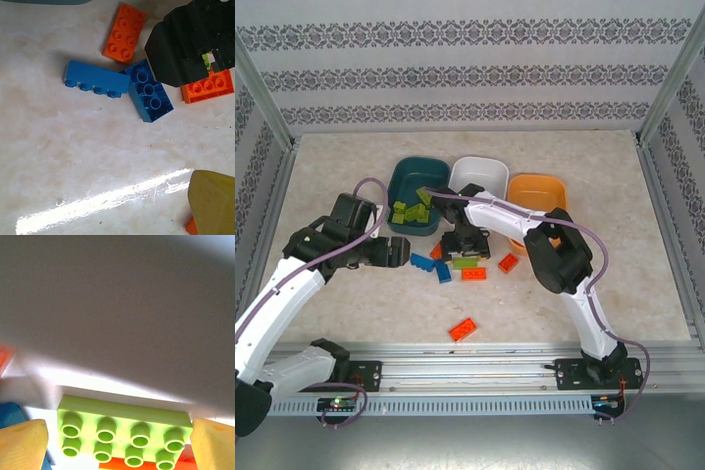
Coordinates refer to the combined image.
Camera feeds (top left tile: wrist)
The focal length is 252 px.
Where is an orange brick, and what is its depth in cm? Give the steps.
Pixel: (125, 31)
Endpoints: (114, 60), (133, 7)
Span in the image = √((133 − 114)² + (60 − 7)²) = 56 px
Actual span ≈ 6.6 cm
Depth = focal length × actual span ÷ span in the image = 252 × 6.6 ÷ 56 = 29.7 cm
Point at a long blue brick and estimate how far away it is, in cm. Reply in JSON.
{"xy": [96, 79], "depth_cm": 24.9}
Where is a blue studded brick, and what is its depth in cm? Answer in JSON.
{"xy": [148, 90], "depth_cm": 27.3}
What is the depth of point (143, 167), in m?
0.286
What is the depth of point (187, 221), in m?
0.292
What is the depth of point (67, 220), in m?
0.264
